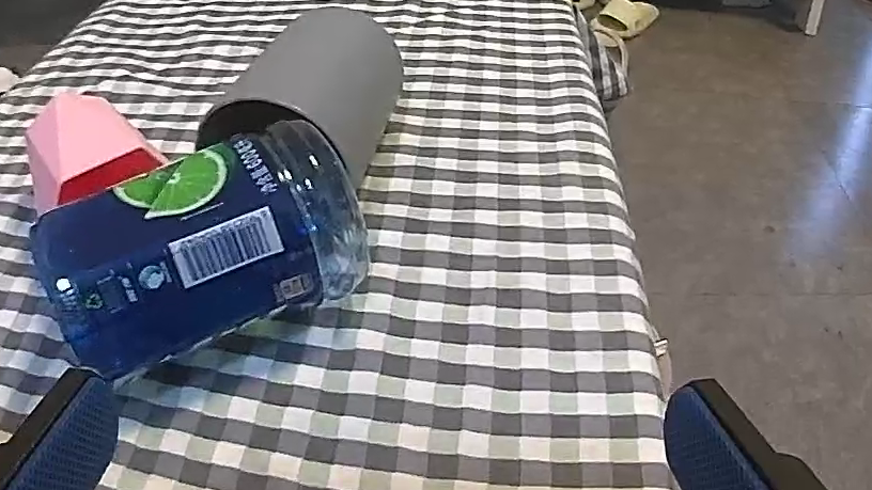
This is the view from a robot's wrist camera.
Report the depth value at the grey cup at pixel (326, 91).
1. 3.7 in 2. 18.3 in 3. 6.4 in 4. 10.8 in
4
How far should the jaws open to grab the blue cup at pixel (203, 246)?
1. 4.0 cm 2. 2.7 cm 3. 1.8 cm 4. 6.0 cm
4
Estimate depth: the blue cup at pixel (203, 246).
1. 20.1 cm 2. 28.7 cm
1
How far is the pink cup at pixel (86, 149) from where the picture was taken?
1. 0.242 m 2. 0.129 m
1
